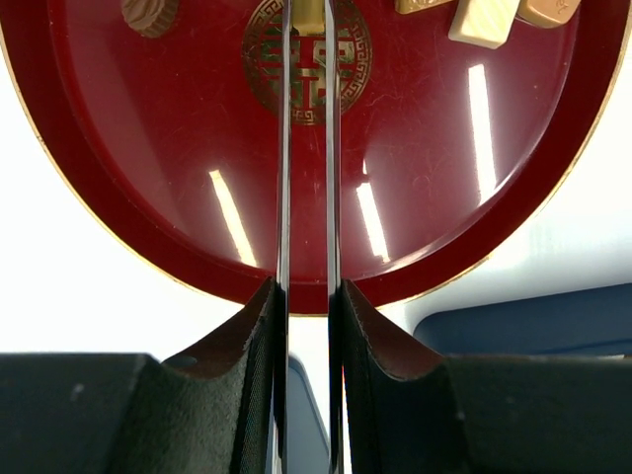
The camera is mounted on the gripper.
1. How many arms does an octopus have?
Eight arms
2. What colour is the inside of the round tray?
The inside of the tray is dark red.
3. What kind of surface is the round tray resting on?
It is resting on a plain white surface.
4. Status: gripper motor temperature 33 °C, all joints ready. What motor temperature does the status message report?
33 °C
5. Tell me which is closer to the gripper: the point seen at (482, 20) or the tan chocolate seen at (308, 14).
the tan chocolate
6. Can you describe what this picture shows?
A gripper with two long, thin metal fingers reaches over a round tray that holds a few small tan and cream pieces near its far edge.
